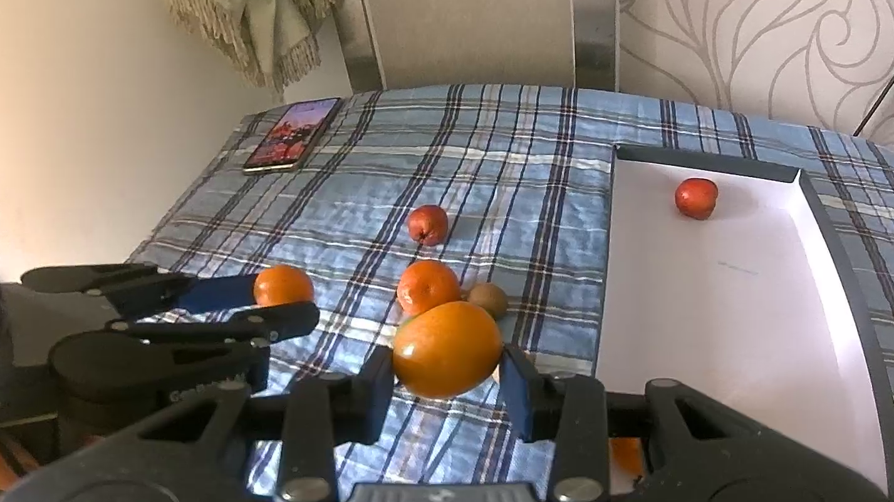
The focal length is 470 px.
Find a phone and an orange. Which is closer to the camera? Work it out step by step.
Phone: at (284, 147), depth ≈ 51.3 cm
Orange: at (427, 283), depth ≈ 28.6 cm
Compare the depths: 28.6 < 51.3
Closer to the camera: orange
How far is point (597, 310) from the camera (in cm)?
28.5
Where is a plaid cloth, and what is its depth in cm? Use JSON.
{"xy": [514, 161], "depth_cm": 42.9}
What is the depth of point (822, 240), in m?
0.26
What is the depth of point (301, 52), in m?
0.58
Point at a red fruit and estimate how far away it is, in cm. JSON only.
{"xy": [695, 195], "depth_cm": 31.6}
